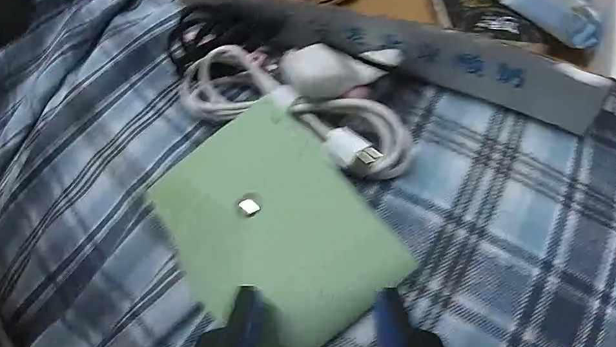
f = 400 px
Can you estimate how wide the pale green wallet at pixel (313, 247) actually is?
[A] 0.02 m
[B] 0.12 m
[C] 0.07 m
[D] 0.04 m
[C]
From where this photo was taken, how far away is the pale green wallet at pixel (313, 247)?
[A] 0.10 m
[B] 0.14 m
[B]
